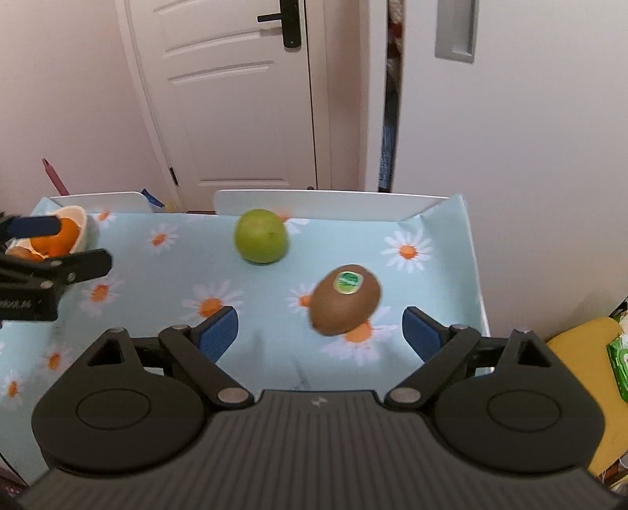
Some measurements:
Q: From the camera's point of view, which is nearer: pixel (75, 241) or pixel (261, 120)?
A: pixel (75, 241)
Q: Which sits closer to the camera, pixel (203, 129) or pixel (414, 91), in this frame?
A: pixel (414, 91)
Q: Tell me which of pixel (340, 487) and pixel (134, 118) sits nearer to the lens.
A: pixel (340, 487)
